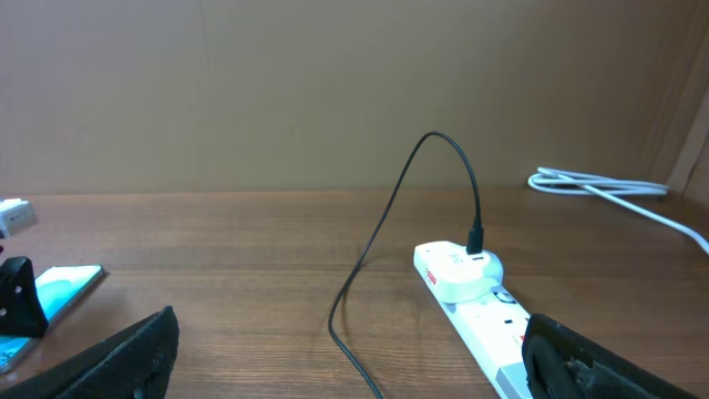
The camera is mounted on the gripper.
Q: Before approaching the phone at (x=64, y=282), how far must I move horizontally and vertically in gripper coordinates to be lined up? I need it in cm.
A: Left by 32 centimeters, down by 18 centimeters.
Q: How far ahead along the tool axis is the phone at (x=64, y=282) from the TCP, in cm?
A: 25 centimeters.
